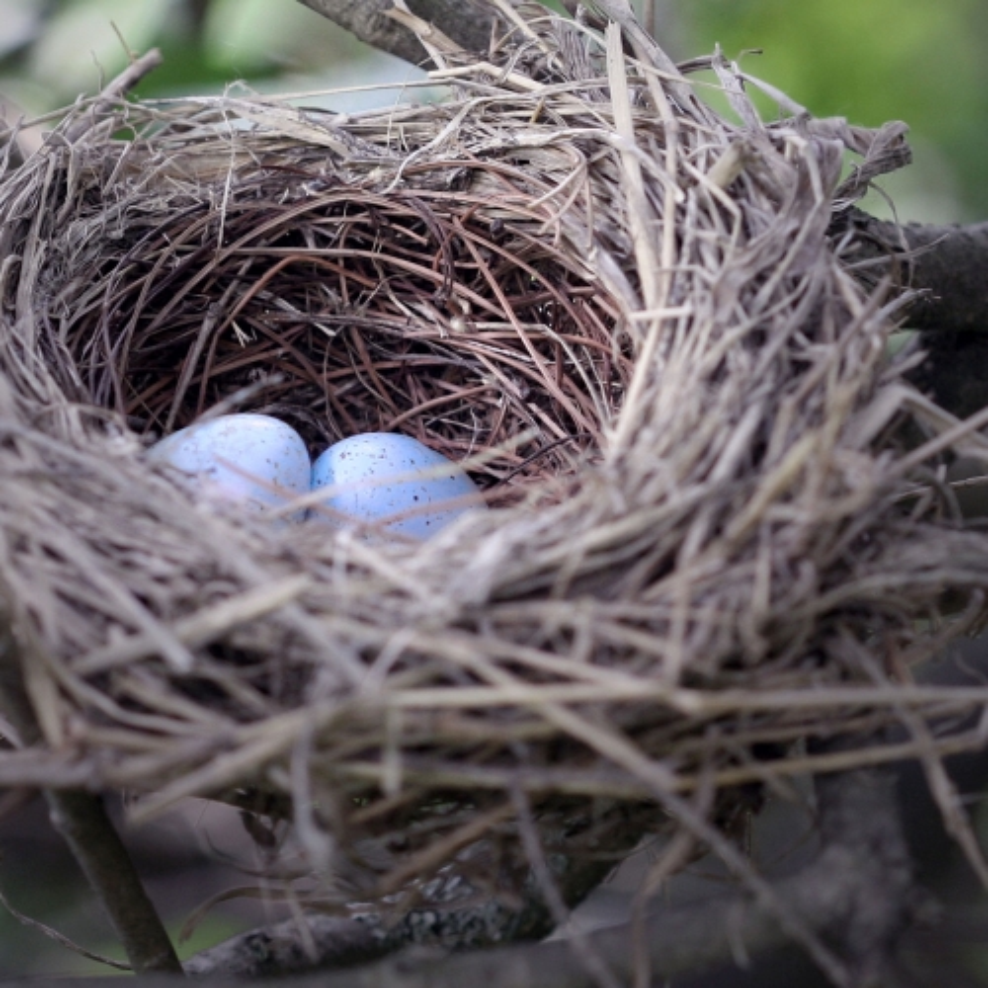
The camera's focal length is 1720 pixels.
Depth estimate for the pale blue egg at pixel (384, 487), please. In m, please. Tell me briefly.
Depth: 0.267m.
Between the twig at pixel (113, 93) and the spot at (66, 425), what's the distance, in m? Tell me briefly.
Approximately 0.093m.
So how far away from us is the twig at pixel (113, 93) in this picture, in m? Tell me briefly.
Roughly 0.301m.
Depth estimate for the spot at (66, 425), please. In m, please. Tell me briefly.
0.232m from the camera.
